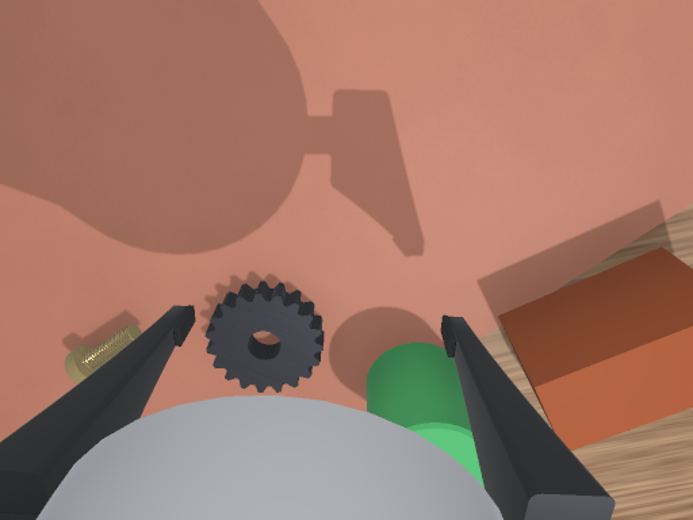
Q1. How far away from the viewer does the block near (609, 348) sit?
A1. around 16.7cm

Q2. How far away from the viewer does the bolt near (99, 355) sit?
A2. around 20.5cm

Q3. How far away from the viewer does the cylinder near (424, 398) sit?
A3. around 18.1cm

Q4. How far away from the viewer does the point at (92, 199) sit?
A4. around 19.0cm

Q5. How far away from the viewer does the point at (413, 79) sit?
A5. around 17.2cm

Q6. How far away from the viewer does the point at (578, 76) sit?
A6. around 17.1cm

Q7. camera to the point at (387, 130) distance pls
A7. around 17.9cm

